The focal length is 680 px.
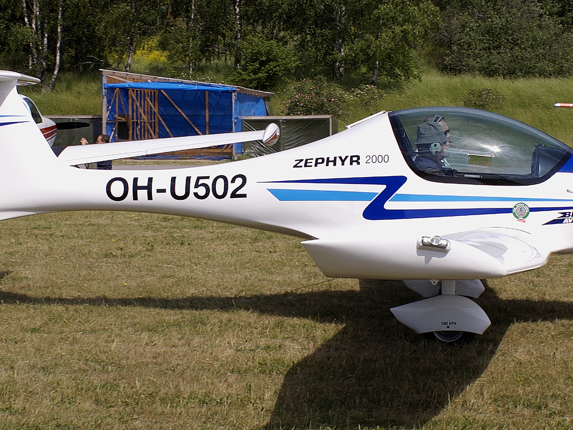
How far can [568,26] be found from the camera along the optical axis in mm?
40687

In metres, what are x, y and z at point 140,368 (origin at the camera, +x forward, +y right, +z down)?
(5.27, -1.12, 1.18)

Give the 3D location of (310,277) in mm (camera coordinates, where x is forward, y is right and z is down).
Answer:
(8092, 285, 754)

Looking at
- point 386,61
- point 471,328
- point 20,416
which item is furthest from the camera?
point 386,61

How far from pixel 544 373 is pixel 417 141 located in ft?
7.15

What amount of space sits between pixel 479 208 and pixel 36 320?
4166 millimetres

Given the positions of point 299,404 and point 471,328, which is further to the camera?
point 471,328

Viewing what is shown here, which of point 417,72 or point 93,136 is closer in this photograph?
point 93,136

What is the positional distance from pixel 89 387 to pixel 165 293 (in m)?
2.50

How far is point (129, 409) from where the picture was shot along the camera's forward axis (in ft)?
15.0

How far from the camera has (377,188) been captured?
5.85 meters

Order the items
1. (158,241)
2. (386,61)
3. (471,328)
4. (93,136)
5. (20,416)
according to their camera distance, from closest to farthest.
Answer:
1. (20,416)
2. (471,328)
3. (158,241)
4. (93,136)
5. (386,61)

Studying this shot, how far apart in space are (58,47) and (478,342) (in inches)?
1244

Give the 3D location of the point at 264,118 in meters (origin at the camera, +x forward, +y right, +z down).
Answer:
(22.48, -0.71, -3.20)

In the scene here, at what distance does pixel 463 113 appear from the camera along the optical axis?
5968 millimetres

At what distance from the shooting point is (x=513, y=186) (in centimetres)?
572

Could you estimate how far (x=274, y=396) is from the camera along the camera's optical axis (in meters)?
4.70

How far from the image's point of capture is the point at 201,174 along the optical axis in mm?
6302

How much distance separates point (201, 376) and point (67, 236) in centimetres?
601

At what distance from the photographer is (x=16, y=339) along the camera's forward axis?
5.91 meters

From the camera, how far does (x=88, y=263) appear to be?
8708mm

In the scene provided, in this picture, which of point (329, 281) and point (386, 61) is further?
point (386, 61)

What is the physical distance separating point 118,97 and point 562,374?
22.3 meters
